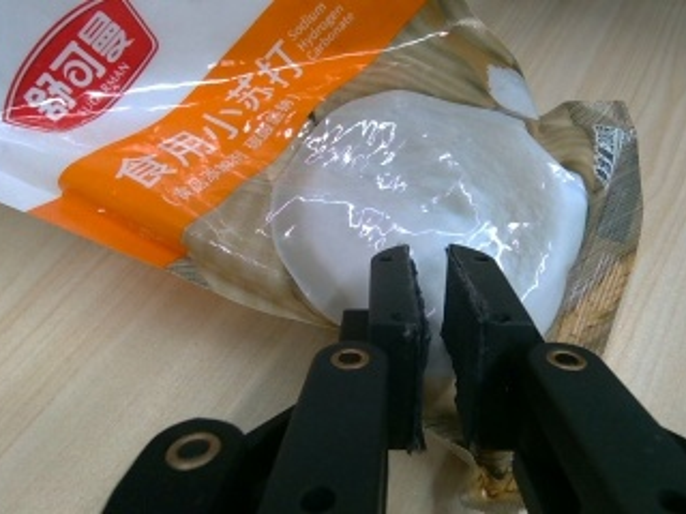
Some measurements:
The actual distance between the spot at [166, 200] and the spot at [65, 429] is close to 7.1 cm.
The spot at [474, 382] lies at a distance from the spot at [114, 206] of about 8.1 cm.
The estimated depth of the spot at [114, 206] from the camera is 10.3 cm.
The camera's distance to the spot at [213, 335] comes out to 14.0 cm.
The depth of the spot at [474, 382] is 7.4 cm.
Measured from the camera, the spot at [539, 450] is 6.6 cm away.
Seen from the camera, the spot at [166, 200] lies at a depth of 10.4 cm.
